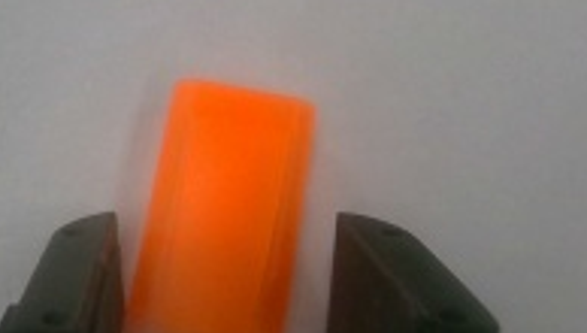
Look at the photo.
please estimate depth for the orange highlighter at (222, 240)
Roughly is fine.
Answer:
I'd estimate 11cm.
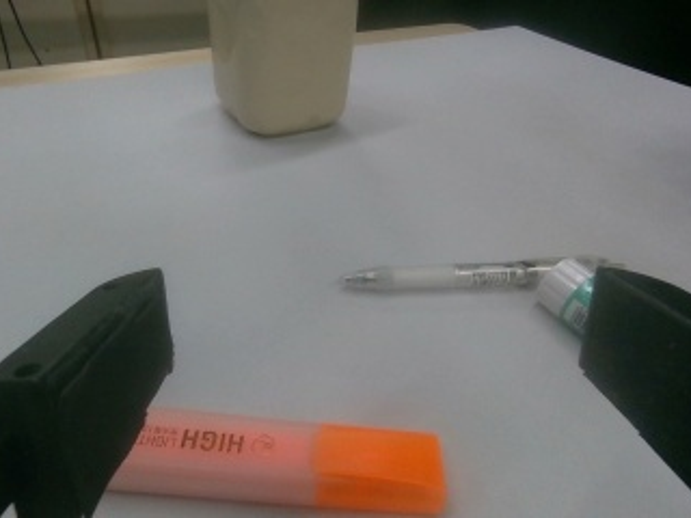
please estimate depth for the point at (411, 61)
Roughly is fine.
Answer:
I'd estimate 48cm.
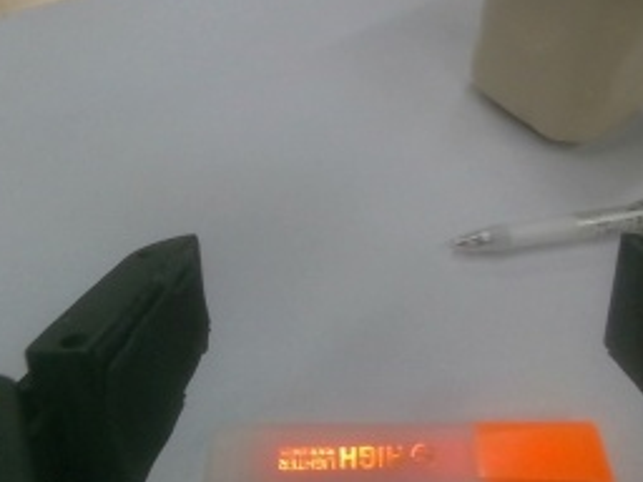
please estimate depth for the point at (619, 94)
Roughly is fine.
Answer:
I'd estimate 24cm.
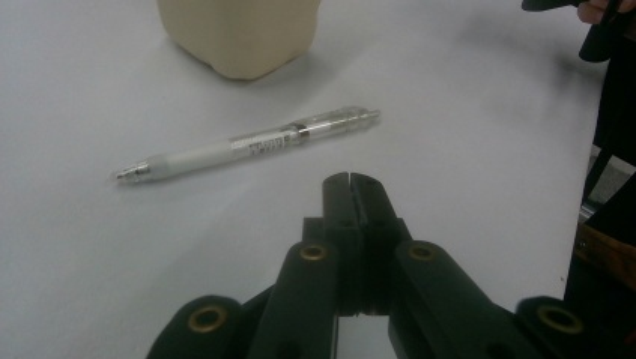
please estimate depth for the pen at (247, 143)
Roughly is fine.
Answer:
I'd estimate 17cm.
